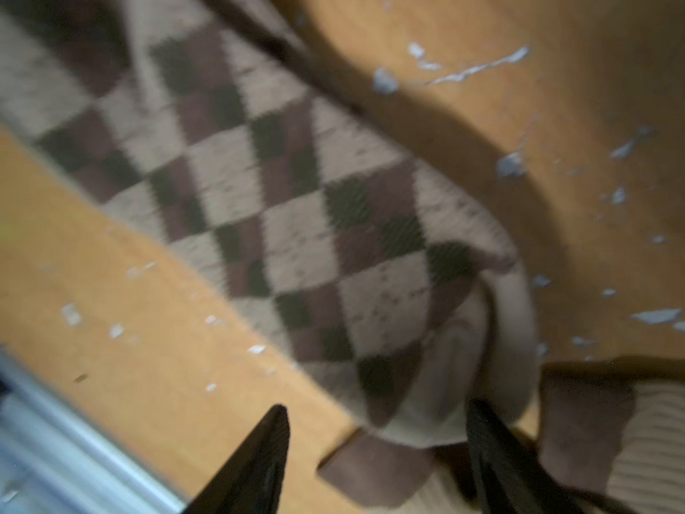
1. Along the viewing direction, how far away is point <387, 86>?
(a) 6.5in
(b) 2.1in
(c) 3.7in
c
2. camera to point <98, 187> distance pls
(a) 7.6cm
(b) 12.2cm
b
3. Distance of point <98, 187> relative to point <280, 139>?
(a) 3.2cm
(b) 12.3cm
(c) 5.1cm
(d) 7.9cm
d
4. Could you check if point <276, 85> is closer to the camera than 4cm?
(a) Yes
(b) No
b
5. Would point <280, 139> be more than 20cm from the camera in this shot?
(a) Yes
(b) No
b
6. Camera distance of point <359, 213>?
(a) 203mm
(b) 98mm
b
